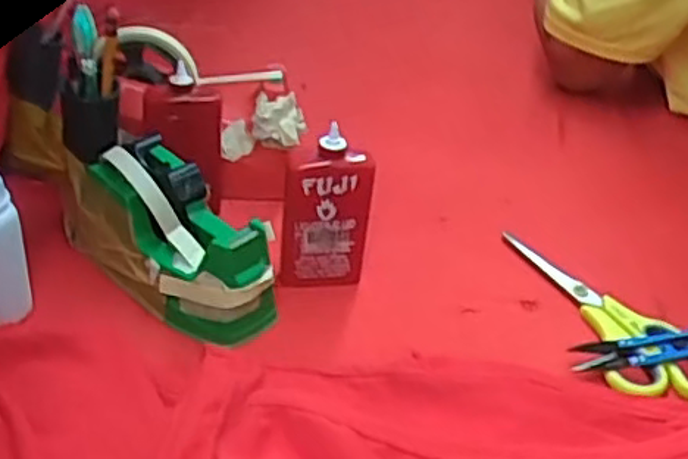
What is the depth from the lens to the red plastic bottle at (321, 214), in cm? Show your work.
Edges: (335, 120), (320, 286)
Actual span parallel to the image plane ≈ 11.0 cm
Apparent span = √((335 − 320)² + (286 − 120)²) = 167 px
Focal length ≈ 850 px
Depth = focal length × actual span / apparent span = 850 × 11.0 / 167 = 56.0 cm
